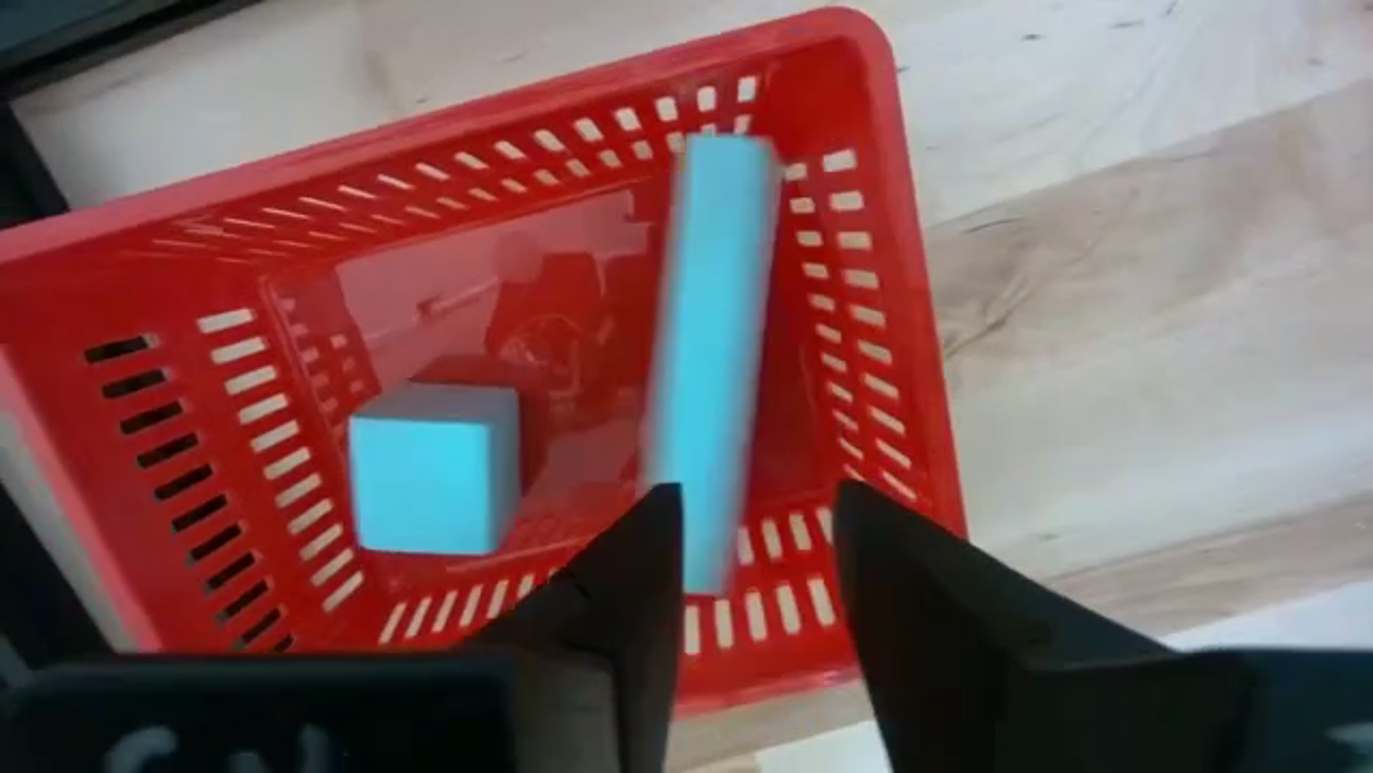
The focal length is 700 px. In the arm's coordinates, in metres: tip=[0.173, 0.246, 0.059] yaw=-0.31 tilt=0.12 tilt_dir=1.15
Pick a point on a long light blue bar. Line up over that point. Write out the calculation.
Long light blue bar: pixel (719, 323)
Spot straight below the gripper: (742, 455)
Gap right in the picture ≈ -0.005 m
Gap up in the picture ≈ 0.027 m
Picture right, in the arm's axes = (cos(yaw), sin(yaw)) = (cos(-0.31), sin(-0.31)) = (0.952, -0.305)
Picture up, in the arm's axes = (-sin(yaw), cos(yaw)) = (0.305, 0.952)
Move = gap right × picture right + gap up × picture up = -0.005 × (0.952, -0.305) + 0.027 × (0.305, 0.952) = (0.003, 0.027) m
Goal = tip + move = (0.173, 0.246) + (0.003, 0.027) = (0.176, 0.273) m
Distance to move = √(0.003² + 0.027²) = 0.027 m
Lined up to begin with (within 0.02 m)? 0.027 ≥ 0.02, so no
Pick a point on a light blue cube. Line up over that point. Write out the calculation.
Light blue cube: pixel (434, 467)
Spot straight below the gripper: (742, 455)
Gap right in the picture ≈ -0.065 m
Gap up in the picture ≈ -0.004 m
Picture right, in the arm's axes = (cos(yaw), sin(yaw)) = (cos(-0.31), sin(-0.31)) = (0.952, -0.305)
Picture up, in the arm's axes = (-sin(yaw), cos(yaw)) = (0.305, 0.952)
Move = gap right × picture right + gap up × picture up = -0.065 × (0.952, -0.305) + (-0.004) × (0.305, 0.952) = (-0.063, 0.016) m
Goal = tip + move = (0.173, 0.246) + (-0.063, 0.016) = (0.110, 0.262) m
Distance to move = √((-0.063)² + 0.016²) = 0.065 m
Lined up to begin with (within 0.02 m)? 0.065 ≥ 0.02, so no
